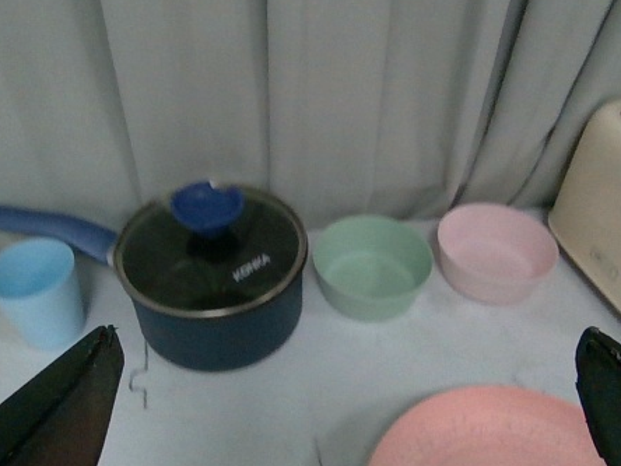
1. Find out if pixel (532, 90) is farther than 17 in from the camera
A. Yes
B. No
A
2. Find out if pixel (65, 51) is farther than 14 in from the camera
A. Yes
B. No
A
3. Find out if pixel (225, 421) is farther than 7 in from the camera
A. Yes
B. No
A
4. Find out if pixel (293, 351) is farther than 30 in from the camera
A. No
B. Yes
A
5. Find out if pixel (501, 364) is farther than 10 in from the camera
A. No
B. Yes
B
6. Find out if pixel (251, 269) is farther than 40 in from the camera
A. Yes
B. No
B
